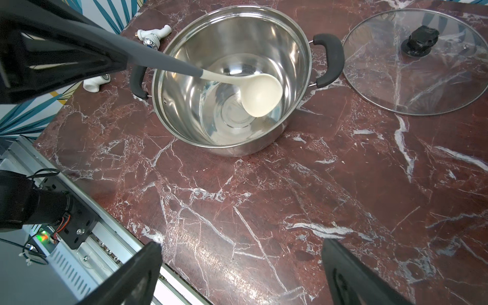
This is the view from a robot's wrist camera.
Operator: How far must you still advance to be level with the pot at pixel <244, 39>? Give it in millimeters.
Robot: 336
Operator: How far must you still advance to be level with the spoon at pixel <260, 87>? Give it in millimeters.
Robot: 257
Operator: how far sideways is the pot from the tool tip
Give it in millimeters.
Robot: 7 right
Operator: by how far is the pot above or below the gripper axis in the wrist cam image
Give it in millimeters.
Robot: 119 up
